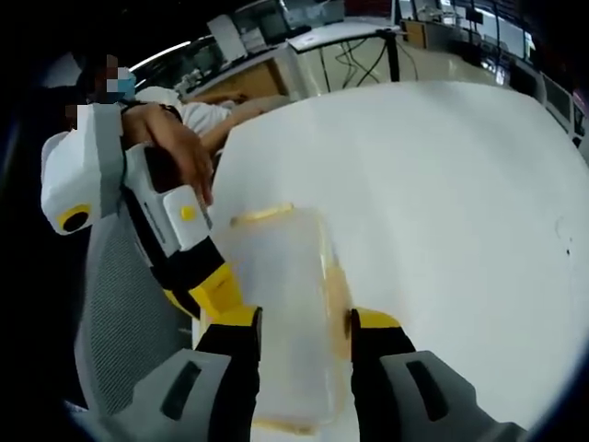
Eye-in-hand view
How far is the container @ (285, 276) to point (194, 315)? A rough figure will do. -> 11 centimetres
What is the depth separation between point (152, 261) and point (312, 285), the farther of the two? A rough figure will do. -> 7 centimetres
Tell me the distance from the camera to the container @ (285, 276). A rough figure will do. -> 21 centimetres
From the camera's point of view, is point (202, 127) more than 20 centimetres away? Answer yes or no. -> yes
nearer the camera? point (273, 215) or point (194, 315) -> point (194, 315)
